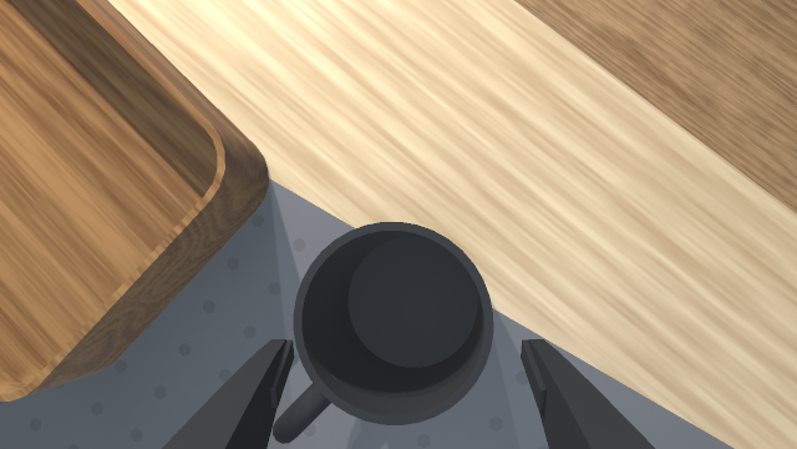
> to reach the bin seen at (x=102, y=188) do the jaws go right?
Nope
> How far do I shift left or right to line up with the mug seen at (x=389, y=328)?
Left 0.8 centimetres
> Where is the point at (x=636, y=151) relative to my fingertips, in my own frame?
Right 10.7 centimetres, up 3.4 centimetres, forward 11.4 centimetres
